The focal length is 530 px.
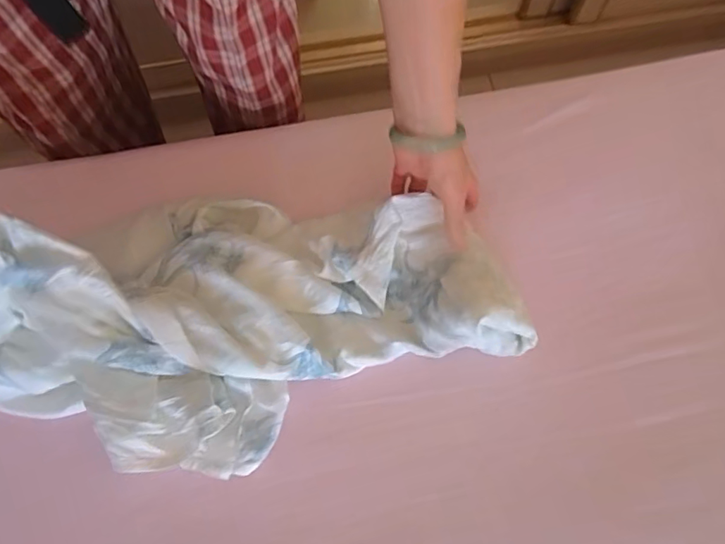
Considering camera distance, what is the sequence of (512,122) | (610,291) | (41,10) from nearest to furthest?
(41,10) → (610,291) → (512,122)

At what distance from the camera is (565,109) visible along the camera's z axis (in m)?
0.728

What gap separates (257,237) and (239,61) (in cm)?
20.5

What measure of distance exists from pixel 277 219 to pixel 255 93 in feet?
0.576

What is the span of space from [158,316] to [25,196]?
0.380 meters

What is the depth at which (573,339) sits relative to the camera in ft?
2.222

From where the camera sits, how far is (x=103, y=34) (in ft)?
2.190

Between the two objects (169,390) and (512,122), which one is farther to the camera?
(512,122)

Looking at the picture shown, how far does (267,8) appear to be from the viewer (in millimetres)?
606

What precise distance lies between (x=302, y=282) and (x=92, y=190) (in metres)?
0.426

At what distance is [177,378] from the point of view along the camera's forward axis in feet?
1.697

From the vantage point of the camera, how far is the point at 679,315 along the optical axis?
62.4cm

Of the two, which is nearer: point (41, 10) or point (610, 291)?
point (41, 10)

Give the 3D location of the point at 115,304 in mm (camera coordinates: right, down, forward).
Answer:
(-235, 33, 502)

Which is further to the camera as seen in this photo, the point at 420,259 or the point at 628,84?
the point at 628,84

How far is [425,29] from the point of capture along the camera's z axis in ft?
1.327

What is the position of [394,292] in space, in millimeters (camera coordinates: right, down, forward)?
(33, 24, 565)

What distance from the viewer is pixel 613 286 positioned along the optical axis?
0.669 m

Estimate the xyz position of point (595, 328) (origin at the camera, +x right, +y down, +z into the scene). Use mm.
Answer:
(292, 74, 671)

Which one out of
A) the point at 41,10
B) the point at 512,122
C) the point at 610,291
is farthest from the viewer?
the point at 512,122

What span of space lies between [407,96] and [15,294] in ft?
1.342

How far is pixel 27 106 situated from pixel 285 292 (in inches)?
14.45

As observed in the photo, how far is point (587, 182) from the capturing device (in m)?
0.701
